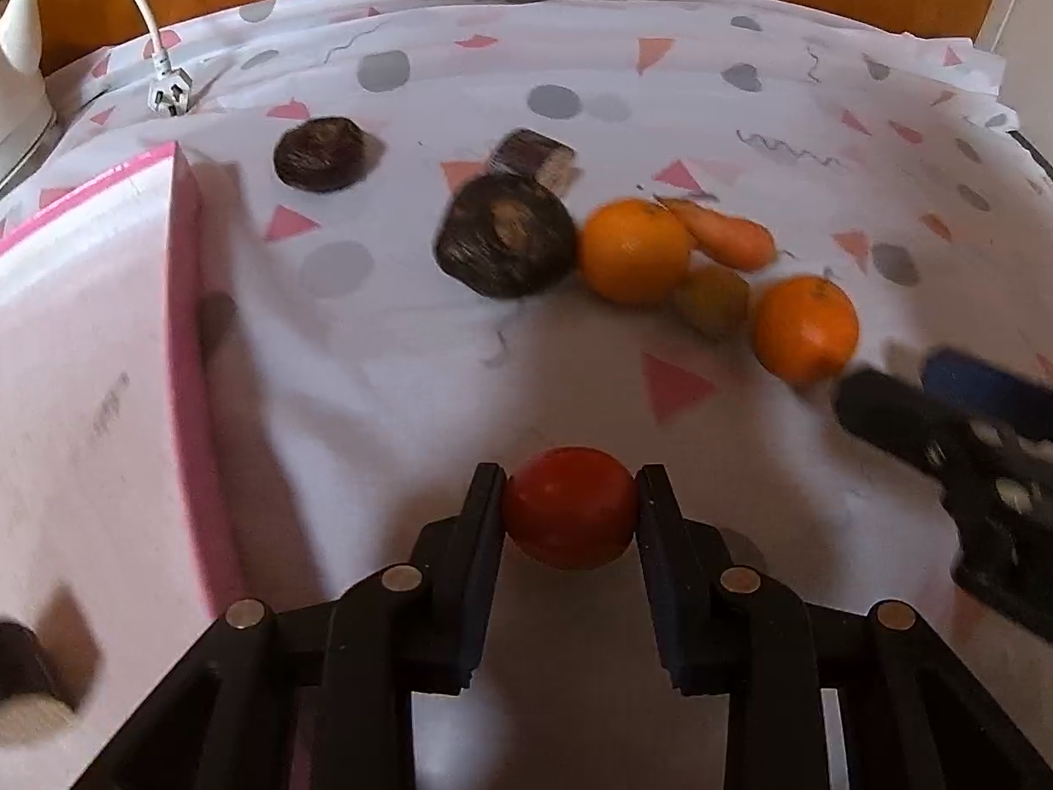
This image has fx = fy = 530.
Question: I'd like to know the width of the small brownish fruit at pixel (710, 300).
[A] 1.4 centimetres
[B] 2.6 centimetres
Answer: B

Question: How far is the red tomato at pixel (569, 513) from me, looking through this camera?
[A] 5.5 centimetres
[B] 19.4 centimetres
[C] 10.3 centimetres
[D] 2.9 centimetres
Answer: C

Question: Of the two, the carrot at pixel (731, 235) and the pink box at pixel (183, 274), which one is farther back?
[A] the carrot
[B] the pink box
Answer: A

